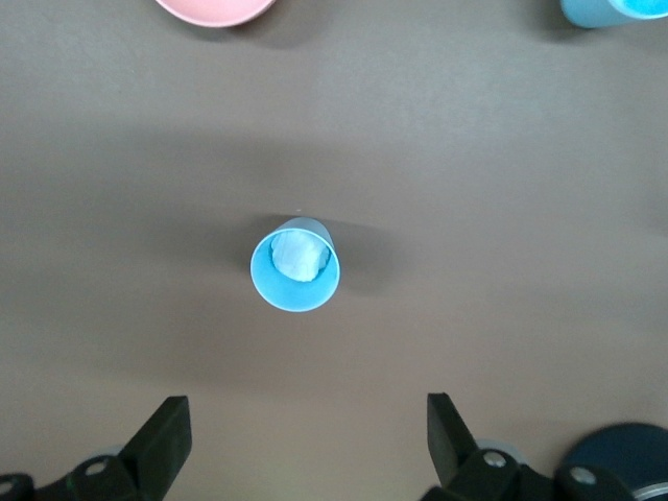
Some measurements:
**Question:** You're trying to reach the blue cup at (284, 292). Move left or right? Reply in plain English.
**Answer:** The answer is left.

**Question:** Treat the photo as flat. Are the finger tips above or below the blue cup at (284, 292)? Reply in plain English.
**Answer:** In the photo, the finger tips are below the blue cup at (284, 292).

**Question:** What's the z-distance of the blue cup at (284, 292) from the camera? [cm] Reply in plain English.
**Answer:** Around 38.2 centimetres.

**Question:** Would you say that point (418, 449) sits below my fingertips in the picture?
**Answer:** Yes.

